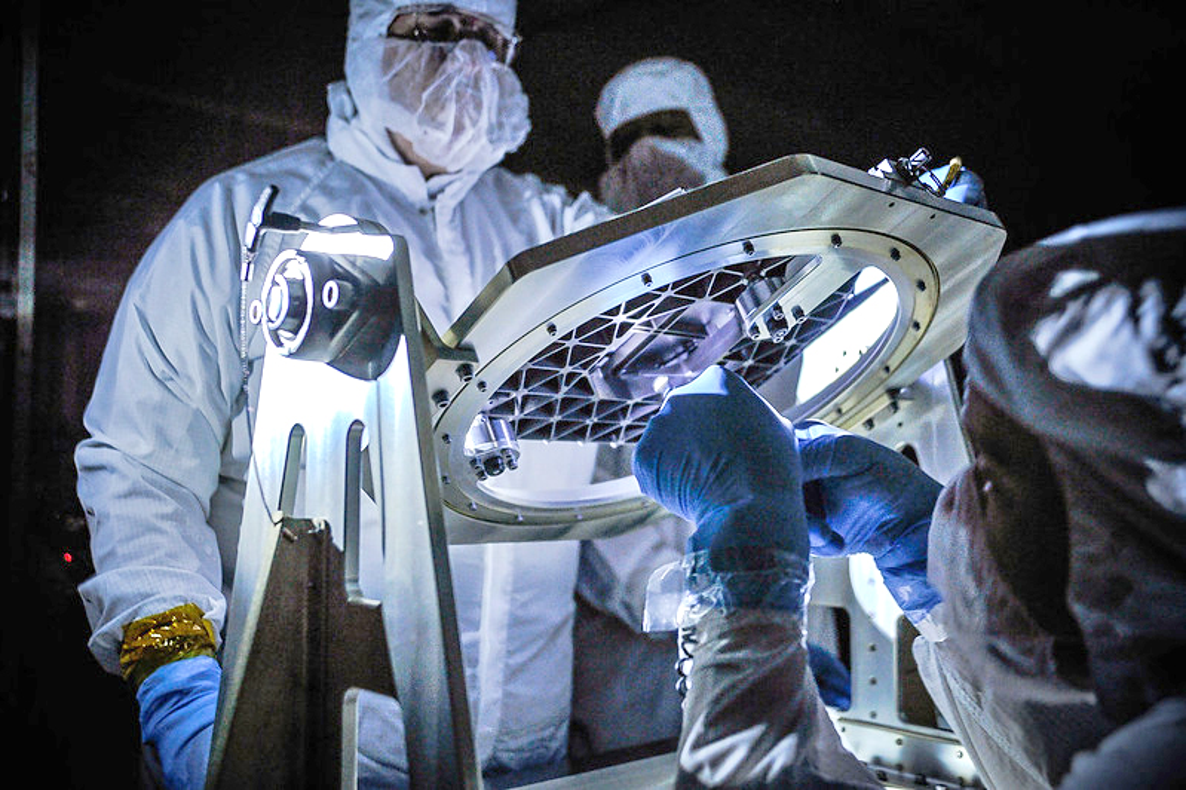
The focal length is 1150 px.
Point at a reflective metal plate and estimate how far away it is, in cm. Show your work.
Location: (686, 321)
Endpoints: (437, 437), (993, 214)
Size in pixels = sqrt((993 - 437)**2 + (437 - 214)**2) = 599 px
Actual size ~ 53.1 cm
Depth = focal length * actual size / size in pixels = 1150 * 53.1 / 599 = 101.9 cm
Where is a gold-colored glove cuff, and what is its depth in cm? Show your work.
Location: (164, 640)
Endpoints: (119, 663), (210, 621)
Size in pixels = sqrt((210 - 119)**2 + (663 - 621)**2) = 100 px
Actual size ~ 10.7 cm
Depth = focal length * actual size / size in pixels = 1150 * 10.7 / 100 = 123.0 cm
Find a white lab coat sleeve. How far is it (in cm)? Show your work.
Location: (165, 425)
Endpoints: (116, 670), (205, 184)
Size in pixels = sqrt((205 - 116)**2 + (670 - 184)**2) = 494 px
Actual size ~ 58.5 cm
Depth = focal length * actual size / size in pixels = 1150 * 58.5 / 494 = 136.2 cm
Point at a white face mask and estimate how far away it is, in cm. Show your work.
Location: (438, 100)
Endpoints: (346, 66), (527, 131)
Size in pixels = sqrt((527 - 346)**2 + (131 - 66)**2) = 192 px
Actual size ~ 26.6 cm
Depth = focal length * actual size / size in pixels = 1150 * 26.6 / 192 = 159.3 cm
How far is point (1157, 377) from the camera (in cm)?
73.5
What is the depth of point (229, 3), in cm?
153.8
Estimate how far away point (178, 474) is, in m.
1.36
